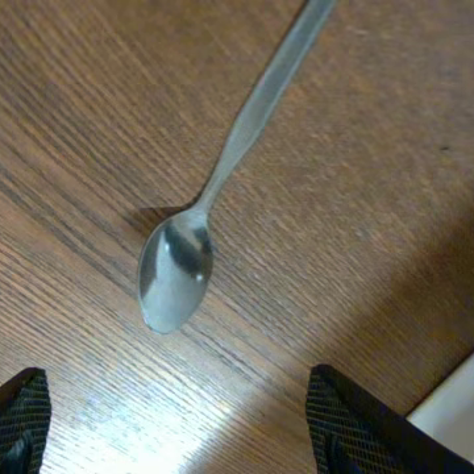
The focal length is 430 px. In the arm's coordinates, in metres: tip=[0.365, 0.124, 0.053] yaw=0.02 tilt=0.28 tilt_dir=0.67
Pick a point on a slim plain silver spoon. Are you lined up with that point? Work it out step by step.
Slim plain silver spoon: at (175, 258)
Going straight down, the gripper lands at: (145, 297)
Gap right in the image ≈ 0.010 m
Gap up in the image ≈ 0.013 m
Image right, in the arm's axes = (cos(yaw), sin(yaw)) = (cos(0.02), sin(0.02)) = (1.000, 0.020)
Image up, in the arm's axes = (-sin(yaw), cos(yaw)) = (-0.020, 1.000)
Move = gap right × image right + gap up × image up = 0.010 × (1.000, 0.020) + 0.013 × (-0.020, 1.000) = (0.010, 0.013) m
New position = tip + move = (0.365, 0.124) + (0.010, 0.013) = (0.375, 0.137) m
Distance to move = √(0.010² + 0.013²) = 0.016 m
Lined up (within 0.02 m)? 0.016 < 0.02, so yes
